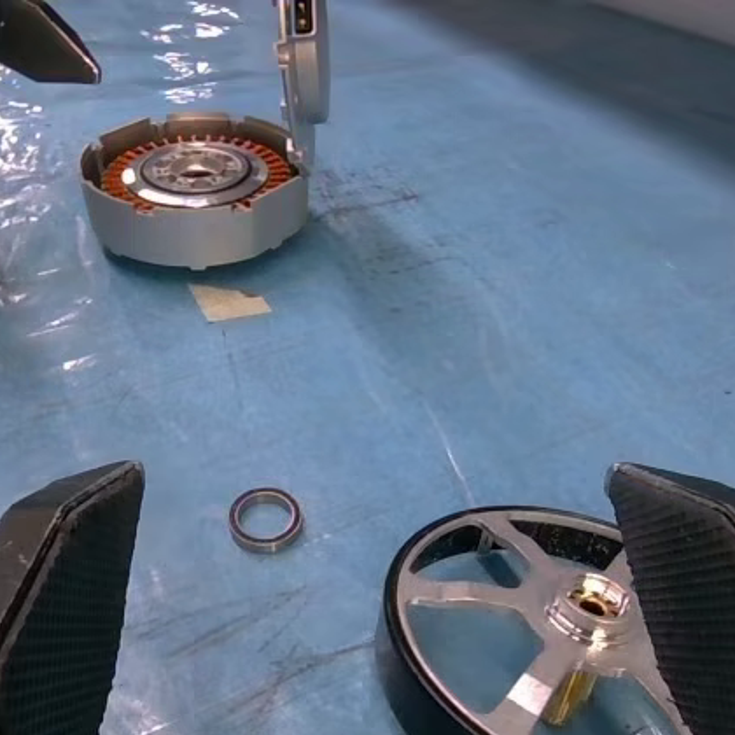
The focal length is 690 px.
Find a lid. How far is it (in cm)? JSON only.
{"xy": [303, 27], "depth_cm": 22.3}
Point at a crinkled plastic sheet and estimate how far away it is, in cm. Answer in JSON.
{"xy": [576, 258], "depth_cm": 30.0}
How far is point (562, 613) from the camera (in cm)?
14.3
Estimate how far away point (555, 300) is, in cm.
27.5
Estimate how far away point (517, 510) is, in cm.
17.7
